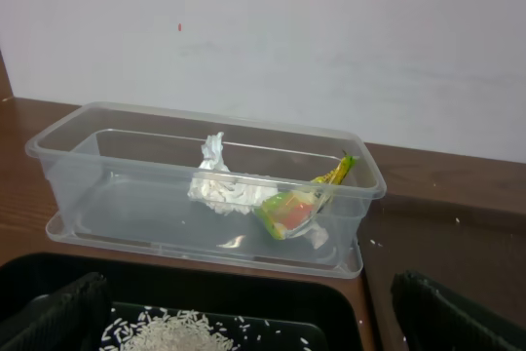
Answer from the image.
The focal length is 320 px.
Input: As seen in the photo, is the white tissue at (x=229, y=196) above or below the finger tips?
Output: above
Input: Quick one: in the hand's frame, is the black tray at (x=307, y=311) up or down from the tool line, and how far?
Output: down: 0.145 m
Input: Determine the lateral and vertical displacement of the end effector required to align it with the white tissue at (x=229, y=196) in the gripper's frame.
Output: left: 0.018 m, down: 0.068 m
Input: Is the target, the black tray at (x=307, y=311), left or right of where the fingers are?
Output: right
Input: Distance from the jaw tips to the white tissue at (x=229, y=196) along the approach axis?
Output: approximately 0.175 m
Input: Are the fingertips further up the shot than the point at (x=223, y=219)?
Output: no
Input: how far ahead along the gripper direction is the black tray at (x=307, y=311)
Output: approximately 0.116 m
